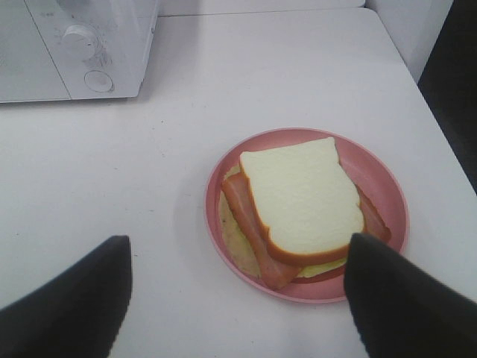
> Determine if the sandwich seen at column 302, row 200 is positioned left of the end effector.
No.
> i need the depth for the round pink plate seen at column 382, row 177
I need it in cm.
Looks like 40.7 centimetres.
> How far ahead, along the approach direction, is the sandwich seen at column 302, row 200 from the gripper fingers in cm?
About 22.2 centimetres, forward only.
